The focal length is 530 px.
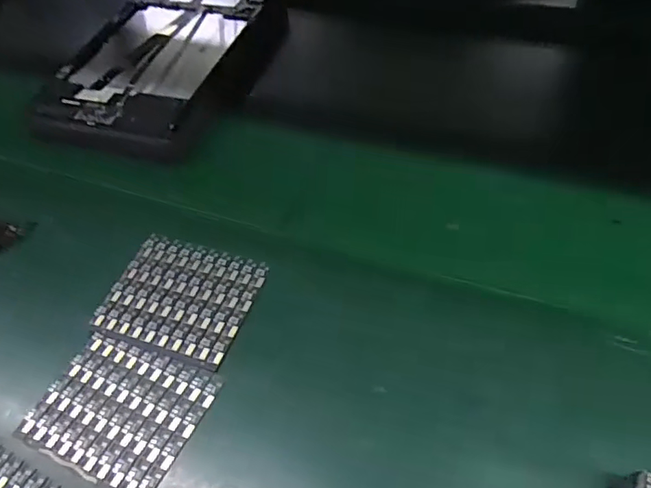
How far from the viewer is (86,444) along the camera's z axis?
31.4 cm

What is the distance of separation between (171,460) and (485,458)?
0.18 meters

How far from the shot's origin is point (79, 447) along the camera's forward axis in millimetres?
314

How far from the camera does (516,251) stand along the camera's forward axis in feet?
1.16

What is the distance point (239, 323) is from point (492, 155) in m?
0.59

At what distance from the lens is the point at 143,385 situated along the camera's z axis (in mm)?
331

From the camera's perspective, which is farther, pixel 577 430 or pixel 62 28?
pixel 62 28

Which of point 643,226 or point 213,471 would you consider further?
point 643,226

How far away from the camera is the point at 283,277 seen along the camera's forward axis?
366 millimetres

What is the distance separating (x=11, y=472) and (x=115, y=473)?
66 mm

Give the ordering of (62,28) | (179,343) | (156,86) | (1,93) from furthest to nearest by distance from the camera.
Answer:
1. (62,28)
2. (1,93)
3. (156,86)
4. (179,343)

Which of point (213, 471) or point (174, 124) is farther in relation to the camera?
point (174, 124)

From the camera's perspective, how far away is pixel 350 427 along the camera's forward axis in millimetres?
296

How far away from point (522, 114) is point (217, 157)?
47.3 cm

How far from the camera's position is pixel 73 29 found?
27.06 inches

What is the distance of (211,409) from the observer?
317 millimetres

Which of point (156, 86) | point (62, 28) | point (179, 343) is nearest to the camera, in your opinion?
point (179, 343)

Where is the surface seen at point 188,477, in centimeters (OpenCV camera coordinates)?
(-7.7, 13.2, 29.3)

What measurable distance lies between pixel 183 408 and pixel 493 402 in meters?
0.19

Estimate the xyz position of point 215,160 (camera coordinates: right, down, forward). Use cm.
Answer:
(-9.3, -7.1, 46.6)

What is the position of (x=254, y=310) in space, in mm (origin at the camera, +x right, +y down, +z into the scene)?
(-47, 45, 352)

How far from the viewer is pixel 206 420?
0.31 metres

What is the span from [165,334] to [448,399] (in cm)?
18.7
